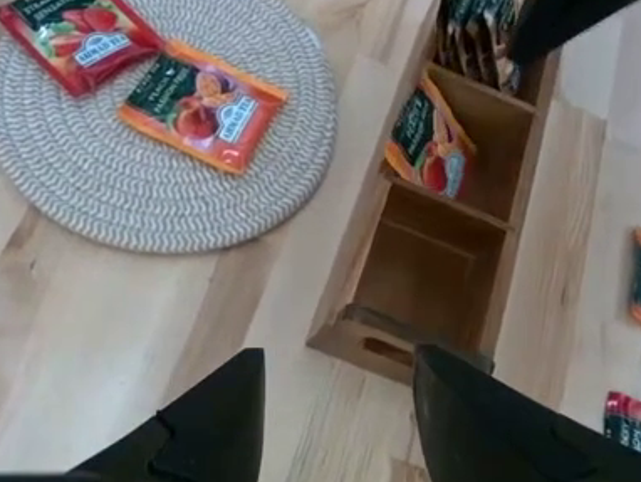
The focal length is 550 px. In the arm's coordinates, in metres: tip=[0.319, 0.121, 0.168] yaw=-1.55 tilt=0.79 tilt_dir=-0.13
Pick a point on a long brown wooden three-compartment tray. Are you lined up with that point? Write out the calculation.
Long brown wooden three-compartment tray: pixel (418, 282)
Spot straight below the gripper: (263, 463)
Error right in the picture ~ 0.083 m
Error up in the picture ~ 0.095 m
Picture right, in the arm's axes = (cos(yaw), sin(yaw)) = (cos(-1.55), sin(-1.55)) = (0.021, -1.000)
Picture up, in the arm's axes = (-sin(yaw), cos(yaw)) = (1.000, 0.021)
Move = error right * picture right + error up * picture up = 0.083 * (0.021, -1.000) + 0.095 * (1.000, 0.021) = (0.097, -0.081) m
Goal = tip + move = (0.319, 0.121) + (0.097, -0.081) = (0.416, 0.040) m
Distance to move = sqrt(0.097**2 + (-0.081)**2) = 0.126 m
Lined up (within 0.02 m)? 0.126 >= 0.02, so no
